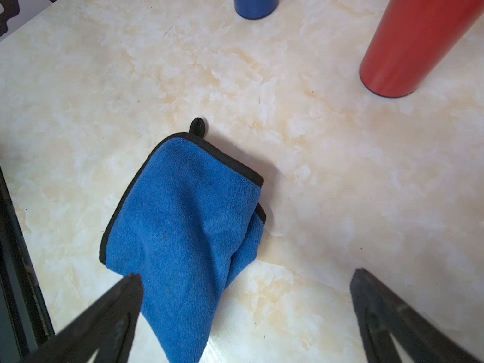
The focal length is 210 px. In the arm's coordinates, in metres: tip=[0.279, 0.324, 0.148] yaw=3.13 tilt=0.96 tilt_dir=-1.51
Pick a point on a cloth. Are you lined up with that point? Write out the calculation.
Cloth: pixel (185, 220)
Where the gripper would land if lowered straight down: (259, 287)
Gap right in the image ≈ -0.063 m
Gap up in the image ≈ 0.049 m
Image right, in the arm's axes = (cos(yaw), sin(yaw)) = (cos(3.13), sin(3.13)) = (-1.000, 0.012)
Image up, in the arm's axes = (-sin(yaw), cos(yaw)) = (-0.012, -1.000)
Move = gap right · image right + gap up · image up = -0.063 · (-1.000, 0.012) + 0.049 · (-0.012, -1.000) = (0.062, -0.050) m
Goal = tip + move = (0.279, 0.324) + (0.062, -0.050) = (0.341, 0.274) m
Length of the move = √(0.062² + (-0.050)²) = 0.080 m
Lined up (within 0.02 m)? 0.080 ≥ 0.02, so no
